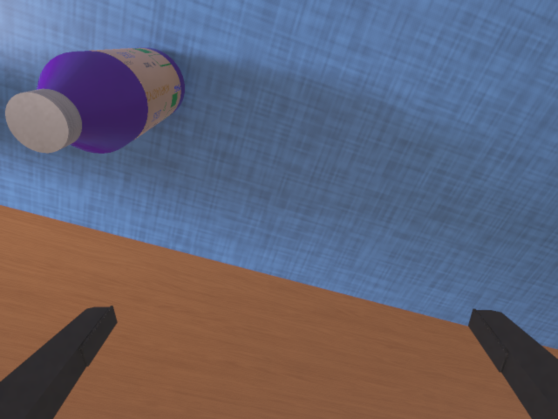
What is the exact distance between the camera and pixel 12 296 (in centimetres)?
141.0

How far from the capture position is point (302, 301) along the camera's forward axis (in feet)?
4.658

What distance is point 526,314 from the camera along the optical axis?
0.446 meters

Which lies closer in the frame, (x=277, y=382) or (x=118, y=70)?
(x=118, y=70)

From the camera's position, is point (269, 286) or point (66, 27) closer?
point (66, 27)

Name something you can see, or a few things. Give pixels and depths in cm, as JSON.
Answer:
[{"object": "bottle", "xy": [96, 99], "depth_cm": 18.9}]

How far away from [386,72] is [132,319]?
150.2 cm

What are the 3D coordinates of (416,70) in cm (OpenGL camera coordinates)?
(12.7, 12.9, -31.1)

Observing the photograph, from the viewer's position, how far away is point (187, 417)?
5.844 feet

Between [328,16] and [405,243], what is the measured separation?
0.257 m

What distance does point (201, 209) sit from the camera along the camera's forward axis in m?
0.376

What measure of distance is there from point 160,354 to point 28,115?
163.4cm

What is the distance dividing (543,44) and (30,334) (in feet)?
6.399

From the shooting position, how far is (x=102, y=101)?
192 millimetres

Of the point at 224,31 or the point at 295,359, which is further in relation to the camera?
the point at 295,359

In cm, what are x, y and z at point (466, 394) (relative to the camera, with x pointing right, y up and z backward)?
(94.1, -92.8, -169.0)

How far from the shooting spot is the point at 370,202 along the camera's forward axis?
1.222 ft

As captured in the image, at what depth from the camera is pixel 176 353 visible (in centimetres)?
156.4
